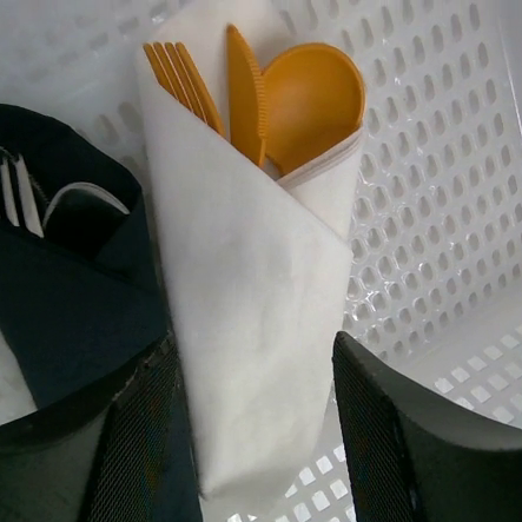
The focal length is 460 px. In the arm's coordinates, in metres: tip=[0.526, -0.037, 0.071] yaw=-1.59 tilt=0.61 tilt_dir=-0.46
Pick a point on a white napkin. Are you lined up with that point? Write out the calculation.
White napkin: pixel (256, 262)
Going straight down, the gripper lands at: (230, 307)
Gap right in the image ≈ 0.010 m
Gap up in the image ≈ 0.018 m
Image right, in the arm's axes = (cos(yaw), sin(yaw)) = (cos(-1.59), sin(-1.59)) = (-0.019, -1.000)
Image up, in the arm's axes = (-sin(yaw), cos(yaw)) = (1.000, -0.019)
Move = gap right * image right + gap up * image up = 0.010 * (-0.019, -1.000) + 0.018 * (1.000, -0.019) = (0.018, -0.010) m
Target = tip + move = (0.526, -0.037) + (0.018, -0.010) = (0.544, -0.047) m
Length of the move = sqrt(0.018^2 + (-0.010)^2) = 0.021 m
Lined up (within 0.02 m)? 0.021 >= 0.02, so no
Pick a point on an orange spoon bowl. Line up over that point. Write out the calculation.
Orange spoon bowl: pixel (314, 81)
Going straight down, the gripper lands at: (230, 307)
Gap right in the image ≈ 0.033 m
Gap up in the image ≈ 0.081 m
Image right, in the arm's axes = (cos(yaw), sin(yaw)) = (cos(-1.59), sin(-1.59)) = (-0.019, -1.000)
Image up, in the arm's axes = (-sin(yaw), cos(yaw)) = (1.000, -0.019)
Move = gap right * image right + gap up * image up = 0.033 * (-0.019, -1.000) + 0.081 * (1.000, -0.019) = (0.080, -0.035) m
Target = tip + move = (0.526, -0.037) + (0.080, -0.035) = (0.606, -0.072) m
Length of the move = sqrt(0.080^2 + (-0.035)^2) = 0.087 m
Lined up before the move (within 0.02 m)? 0.087 >= 0.02, so no
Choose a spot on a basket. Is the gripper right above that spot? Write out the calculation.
Basket: pixel (491, 232)
Going straight down, the gripper lands at: (230, 307)
Gap right in the image ≈ 0.140 m
Gap up in the image ≈ 0.015 m
Image right, in the arm's axes = (cos(yaw), sin(yaw)) = (cos(-1.59), sin(-1.59)) = (-0.019, -1.000)
Image up, in the arm's axes = (-sin(yaw), cos(yaw)) = (1.000, -0.019)
Move = gap right * image right + gap up * image up = 0.140 * (-0.019, -1.000) + 0.015 * (1.000, -0.019) = (0.012, -0.140) m
Target = tip + move = (0.526, -0.037) + (0.012, -0.140) = (0.538, -0.177) m
Length of the move = sqrt(0.012^2 + (-0.140)^2) = 0.141 m
Lined up (within 0.02 m)? 0.141 >= 0.02, so no
